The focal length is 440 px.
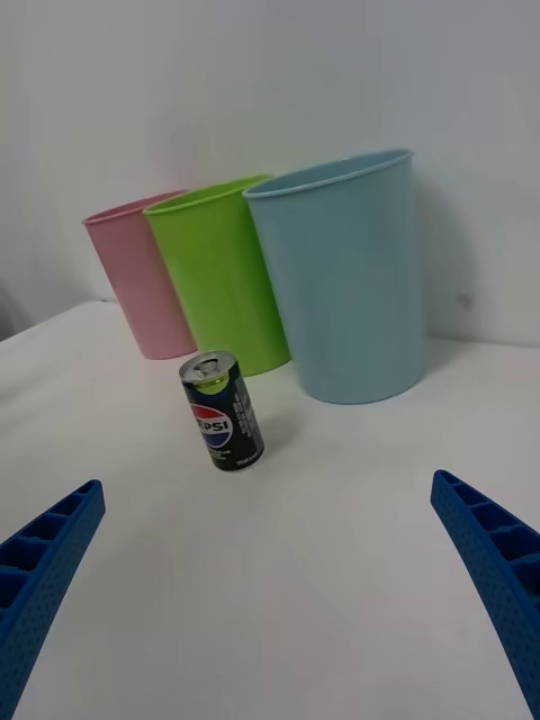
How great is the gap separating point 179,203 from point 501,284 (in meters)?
0.414

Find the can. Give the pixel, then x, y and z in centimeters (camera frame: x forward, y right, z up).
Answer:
[222, 410], at (38.1, -3.7, -4.0)

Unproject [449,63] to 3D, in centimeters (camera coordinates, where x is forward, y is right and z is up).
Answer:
(39.9, 16.8, 27.4)

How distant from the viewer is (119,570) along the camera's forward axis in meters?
0.343

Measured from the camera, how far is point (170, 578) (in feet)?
1.065

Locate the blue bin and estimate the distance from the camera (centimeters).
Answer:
[344, 280], 40.3 centimeters

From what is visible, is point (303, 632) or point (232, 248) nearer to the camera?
point (303, 632)

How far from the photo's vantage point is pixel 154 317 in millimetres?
665

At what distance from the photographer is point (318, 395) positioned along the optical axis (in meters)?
0.485

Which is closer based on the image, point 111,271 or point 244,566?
point 244,566

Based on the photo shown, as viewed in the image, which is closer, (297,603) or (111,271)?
(297,603)

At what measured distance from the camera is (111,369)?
71.5 centimetres

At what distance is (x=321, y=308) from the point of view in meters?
0.424

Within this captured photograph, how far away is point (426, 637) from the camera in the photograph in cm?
24.7

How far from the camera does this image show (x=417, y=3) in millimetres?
391

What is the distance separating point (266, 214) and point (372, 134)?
0.176m

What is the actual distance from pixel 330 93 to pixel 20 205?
0.936m

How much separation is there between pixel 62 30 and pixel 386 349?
728 mm

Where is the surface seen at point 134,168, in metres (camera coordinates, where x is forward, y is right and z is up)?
(0.754, -0.224, 0.335)
